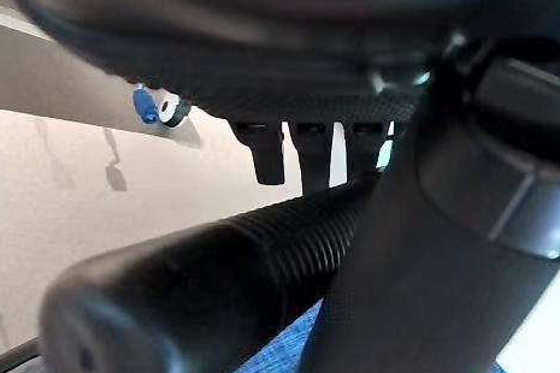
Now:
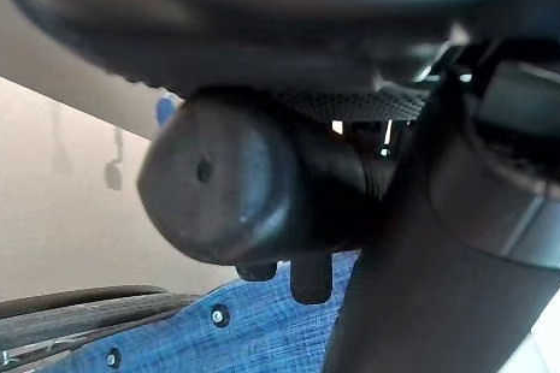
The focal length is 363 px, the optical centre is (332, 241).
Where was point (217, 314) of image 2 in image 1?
moved
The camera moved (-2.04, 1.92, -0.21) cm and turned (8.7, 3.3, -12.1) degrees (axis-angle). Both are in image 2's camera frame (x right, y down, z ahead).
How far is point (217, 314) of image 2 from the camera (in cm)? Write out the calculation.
Same point in image 1: it moved, so can't triangulate
Depth ≈ 25.6 cm
